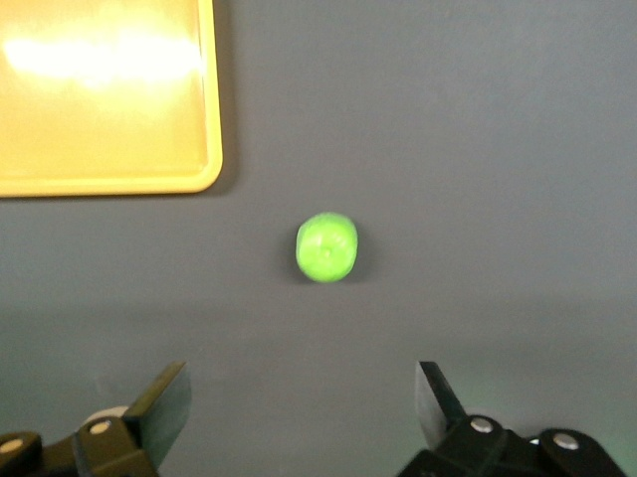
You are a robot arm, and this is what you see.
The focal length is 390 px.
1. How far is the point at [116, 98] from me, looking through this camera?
About 43.2 centimetres.
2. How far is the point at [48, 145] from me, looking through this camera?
About 44.1 centimetres.
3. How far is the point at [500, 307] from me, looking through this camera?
About 48.1 centimetres.
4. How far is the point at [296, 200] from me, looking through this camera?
About 45.6 centimetres.
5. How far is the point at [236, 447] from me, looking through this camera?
About 52.0 centimetres.
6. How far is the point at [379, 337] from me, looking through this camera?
About 48.9 centimetres.
